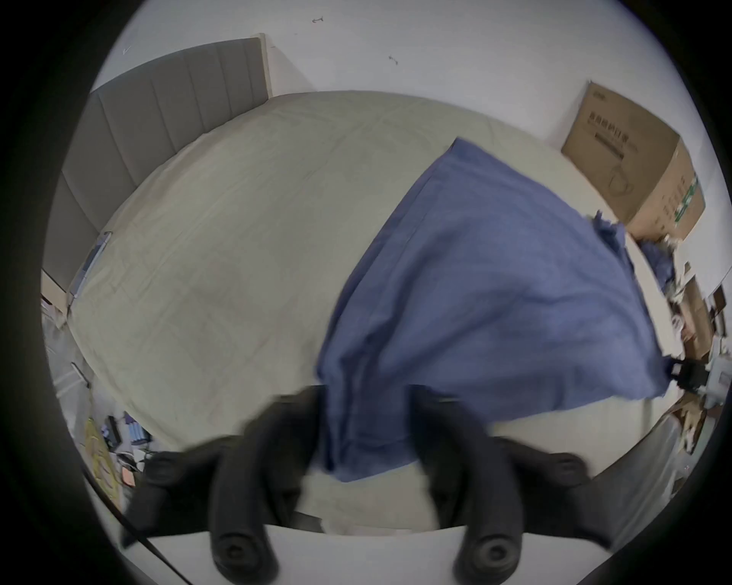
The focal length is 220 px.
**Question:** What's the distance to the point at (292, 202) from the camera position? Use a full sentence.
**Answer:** Measured from the camera, the point at (292, 202) is 8.6 inches away.

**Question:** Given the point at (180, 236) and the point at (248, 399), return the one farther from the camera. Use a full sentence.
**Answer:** Seen from the camera, of the point at (180, 236) and the point at (248, 399) the further one is the point at (180, 236).

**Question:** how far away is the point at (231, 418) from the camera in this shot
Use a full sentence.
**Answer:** Relative to the camera, the point at (231, 418) sits at a depth of 4.3 inches.

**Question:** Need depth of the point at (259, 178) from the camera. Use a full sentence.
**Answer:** The point at (259, 178) sits 9.8 inches from the camera.

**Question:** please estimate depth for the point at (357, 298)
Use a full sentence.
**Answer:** In camera coordinates, the point at (357, 298) has a depth of 6.3 inches.

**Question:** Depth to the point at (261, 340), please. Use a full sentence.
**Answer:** The distance between the lens and the point at (261, 340) is 5.5 inches.

